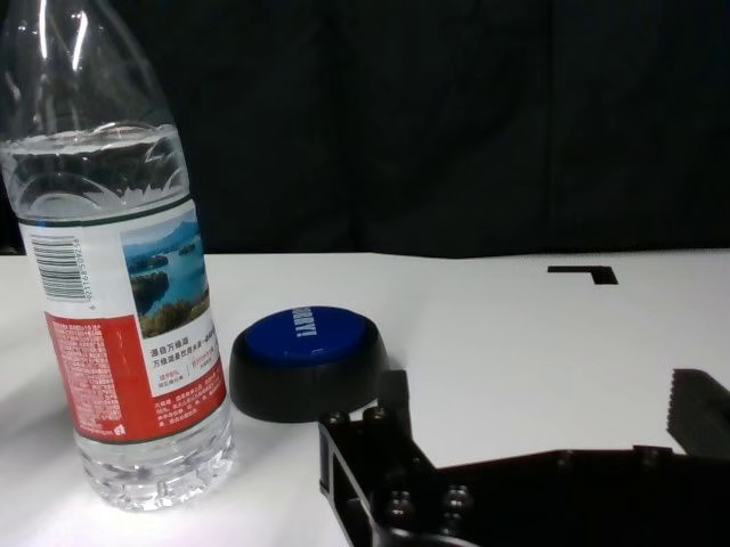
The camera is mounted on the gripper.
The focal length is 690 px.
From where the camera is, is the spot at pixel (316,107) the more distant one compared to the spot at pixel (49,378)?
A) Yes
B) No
A

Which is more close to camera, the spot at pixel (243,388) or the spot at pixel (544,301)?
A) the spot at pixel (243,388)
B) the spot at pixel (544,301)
A

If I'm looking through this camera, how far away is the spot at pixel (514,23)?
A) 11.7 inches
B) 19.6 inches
B

